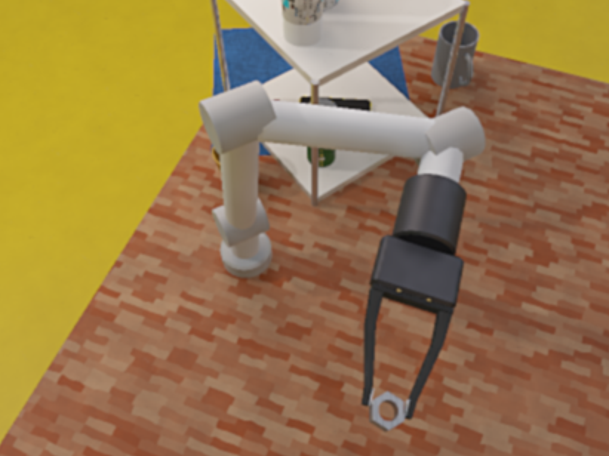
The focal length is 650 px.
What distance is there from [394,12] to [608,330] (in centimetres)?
60.0

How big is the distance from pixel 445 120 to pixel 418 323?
388 mm

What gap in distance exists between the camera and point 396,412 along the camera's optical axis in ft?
2.161

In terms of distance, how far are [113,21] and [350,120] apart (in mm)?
1998

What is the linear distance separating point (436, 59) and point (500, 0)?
1.429m

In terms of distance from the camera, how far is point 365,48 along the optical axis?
938 mm

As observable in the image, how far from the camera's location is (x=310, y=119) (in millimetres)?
728

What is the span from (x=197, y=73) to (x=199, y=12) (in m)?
0.329

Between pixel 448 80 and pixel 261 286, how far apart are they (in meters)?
0.480

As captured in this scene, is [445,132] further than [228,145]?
Yes

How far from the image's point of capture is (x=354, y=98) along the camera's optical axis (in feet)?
4.186

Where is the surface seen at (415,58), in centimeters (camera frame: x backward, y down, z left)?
(-135.7, -35.8, -23.5)

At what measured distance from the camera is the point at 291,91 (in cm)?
128.9

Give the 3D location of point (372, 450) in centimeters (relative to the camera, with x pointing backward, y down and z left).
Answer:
(-93.6, 31.6, -9.7)

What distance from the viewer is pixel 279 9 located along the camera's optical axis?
98.6 cm

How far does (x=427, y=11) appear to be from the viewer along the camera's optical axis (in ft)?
3.217

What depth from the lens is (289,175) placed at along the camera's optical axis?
119.7cm

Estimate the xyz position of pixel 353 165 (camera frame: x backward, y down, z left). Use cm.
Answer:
(-118.8, -11.5, -9.0)

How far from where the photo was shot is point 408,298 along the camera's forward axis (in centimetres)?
69.7
